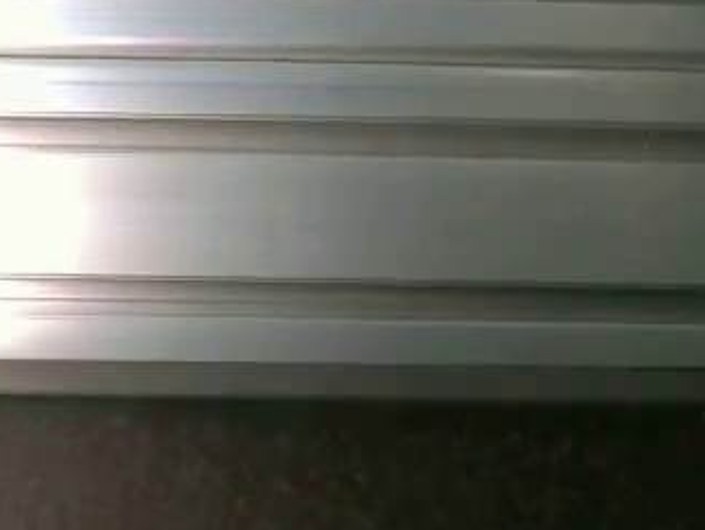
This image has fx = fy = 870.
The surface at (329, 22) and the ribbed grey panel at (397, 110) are 3 centimeters apart.
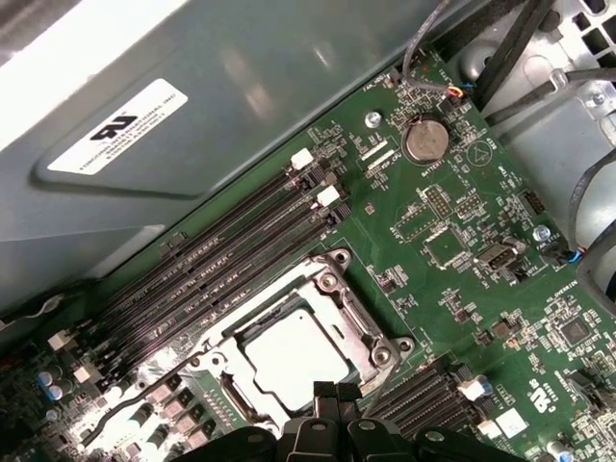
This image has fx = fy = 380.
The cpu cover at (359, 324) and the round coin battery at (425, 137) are 10 centimeters apart.
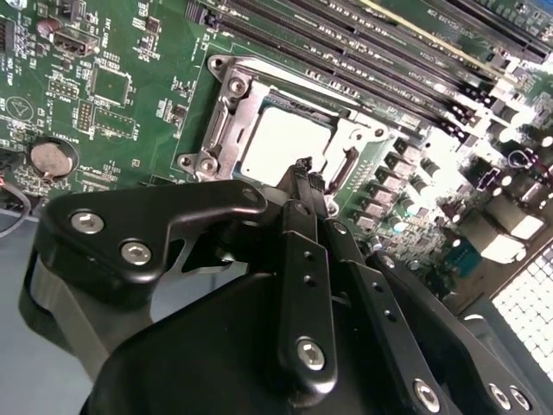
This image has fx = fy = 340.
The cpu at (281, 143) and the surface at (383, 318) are 12 centimeters apart.
